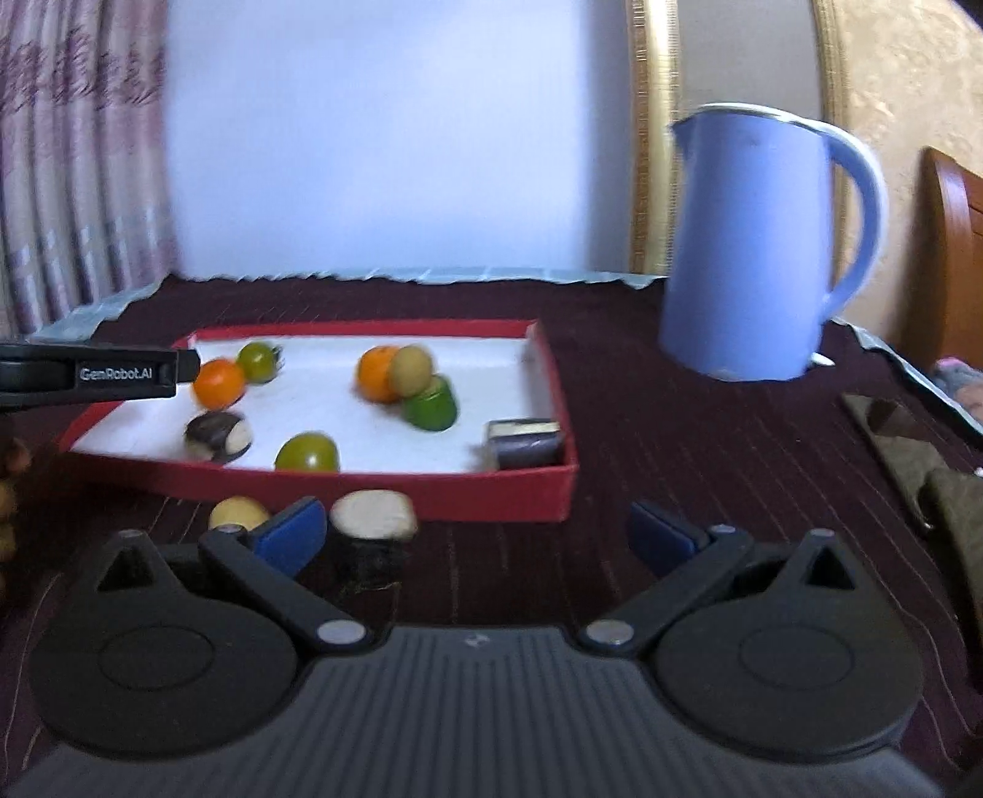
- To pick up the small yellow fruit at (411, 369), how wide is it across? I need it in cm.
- Roughly 3.0 cm
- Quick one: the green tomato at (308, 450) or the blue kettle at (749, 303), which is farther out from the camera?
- The blue kettle
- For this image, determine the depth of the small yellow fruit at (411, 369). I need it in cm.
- Roughly 26.0 cm
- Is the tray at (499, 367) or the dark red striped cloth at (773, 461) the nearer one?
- The dark red striped cloth
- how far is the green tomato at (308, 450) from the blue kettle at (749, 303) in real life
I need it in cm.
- Roughly 33.1 cm
